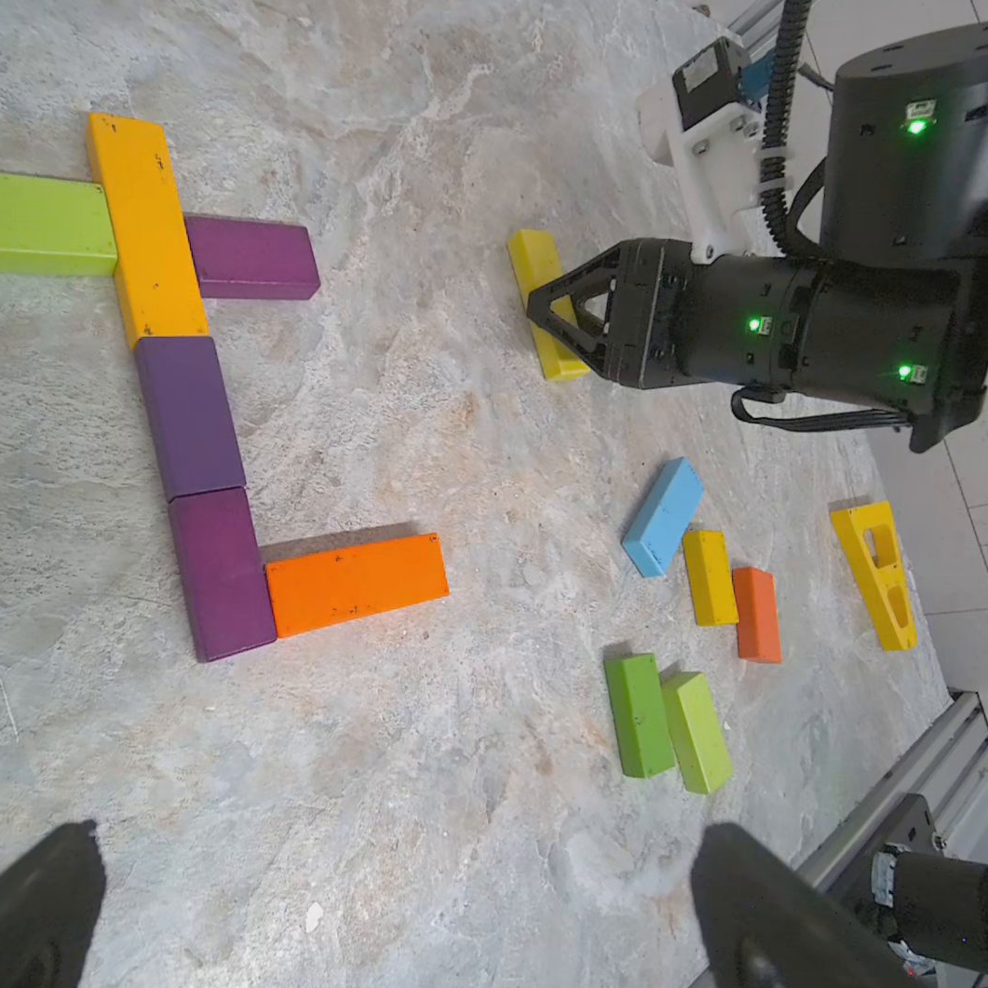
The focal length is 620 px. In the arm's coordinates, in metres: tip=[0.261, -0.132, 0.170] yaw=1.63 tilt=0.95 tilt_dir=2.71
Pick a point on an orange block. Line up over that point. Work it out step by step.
Orange block: at (331, 588)
Going straight down, the gripper lands at: (160, 775)
Offset right in the picture ~ 0.055 m
Offset up in the picture ~ 0.064 m
Picture right, in the arm's axes = (cos(yaw), sin(yaw)) = (cos(1.63), sin(1.63)) = (-0.059, 0.998)
Picture up, in the arm's axes = (-sin(yaw), cos(yaw)) = (-0.998, -0.059)
Move = offset right * picture right + offset up * picture up = 0.055 * (-0.059, 0.998) + 0.064 * (-0.998, -0.059) = (-0.067, 0.051) m
Target = tip + move = (0.261, -0.132) + (-0.067, 0.051) = (0.194, -0.081) m
Length of the move = sqrt((-0.067)**2 + 0.051**2) = 0.084 m
Lined up before the move (within 0.02 m)? 0.084 >= 0.02, so no
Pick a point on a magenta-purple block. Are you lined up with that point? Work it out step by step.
Magenta-purple block: at (213, 518)
Going straight down, the gripper lands at: (160, 775)
Offset right in the picture ~ 0.005 m
Offset up in the picture ~ 0.084 m
Picture right, in the arm's axes = (cos(yaw), sin(yaw)) = (cos(1.63), sin(1.63)) = (-0.059, 0.998)
Picture up, in the arm's axes = (-sin(yaw), cos(yaw)) = (-0.998, -0.059)
Move = offset right * picture right + offset up * picture up = 0.005 * (-0.059, 0.998) + 0.084 * (-0.998, -0.059) = (-0.084, 0.000) m
Target = tip + move = (0.261, -0.132) + (-0.084, 0.000) = (0.177, -0.132) m
Length of the move = sqrt((-0.084)**2 + 0.000**2) = 0.084 m
Lined up (within 0.02 m)? 0.084 >= 0.02, so no
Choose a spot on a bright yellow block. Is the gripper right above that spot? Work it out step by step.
Bright yellow block: at (530, 246)
Going straight down, the gripper lands at: (160, 775)
Offset right in the picture ~ 0.178 m
Offset up in the picture ~ 0.269 m
Picture right, in the arm's axes = (cos(yaw), sin(yaw)) = (cos(1.63), sin(1.63)) = (-0.059, 0.998)
Picture up, in the arm's axes = (-sin(yaw), cos(yaw)) = (-0.998, -0.059)
Move = offset right * picture right + offset up * picture up = 0.178 * (-0.059, 0.998) + 0.269 * (-0.998, -0.059) = (-0.279, 0.162) m
Target = tip + move = (0.261, -0.132) + (-0.279, 0.162) = (-0.018, 0.030) m
Length of the move = sqrt((-0.279)**2 + 0.162**2) = 0.323 m
Lined up (within 0.02 m)? 0.323 >= 0.02, so no
